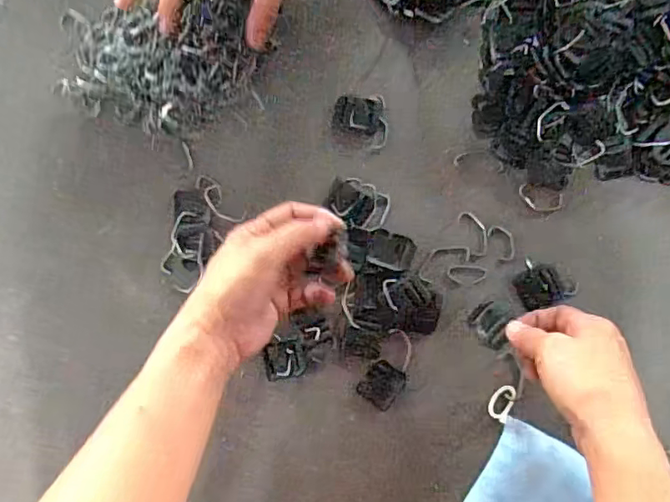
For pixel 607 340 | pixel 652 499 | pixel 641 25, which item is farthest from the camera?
pixel 641 25

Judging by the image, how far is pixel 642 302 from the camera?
44.3cm

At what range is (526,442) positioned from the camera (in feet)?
1.324

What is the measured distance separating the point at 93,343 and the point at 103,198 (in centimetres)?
11.6

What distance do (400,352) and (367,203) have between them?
11.9cm

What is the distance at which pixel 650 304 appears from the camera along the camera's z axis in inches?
17.41

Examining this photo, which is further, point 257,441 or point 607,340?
point 257,441

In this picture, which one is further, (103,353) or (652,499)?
(103,353)

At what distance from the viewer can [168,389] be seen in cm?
30.4

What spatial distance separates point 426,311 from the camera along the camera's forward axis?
43.9 centimetres

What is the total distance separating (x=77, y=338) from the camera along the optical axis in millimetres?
458

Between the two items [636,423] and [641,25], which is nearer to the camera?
[636,423]

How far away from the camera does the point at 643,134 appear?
43.4cm

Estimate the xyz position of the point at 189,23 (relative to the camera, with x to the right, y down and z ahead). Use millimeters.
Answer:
(-109, -171, 428)

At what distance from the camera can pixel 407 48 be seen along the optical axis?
17.74 inches

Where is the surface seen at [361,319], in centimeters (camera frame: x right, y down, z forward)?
(2.1, 5.4, 43.9)

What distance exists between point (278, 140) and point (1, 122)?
0.228 meters

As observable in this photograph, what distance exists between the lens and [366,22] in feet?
1.472

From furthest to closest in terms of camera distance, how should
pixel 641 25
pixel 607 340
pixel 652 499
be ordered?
pixel 641 25 → pixel 607 340 → pixel 652 499

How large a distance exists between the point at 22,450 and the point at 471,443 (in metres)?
0.348

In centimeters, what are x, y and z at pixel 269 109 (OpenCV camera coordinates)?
(-5.1, -11.2, 44.9)

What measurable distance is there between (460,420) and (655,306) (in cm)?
18.1

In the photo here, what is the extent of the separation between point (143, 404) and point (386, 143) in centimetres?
26.8
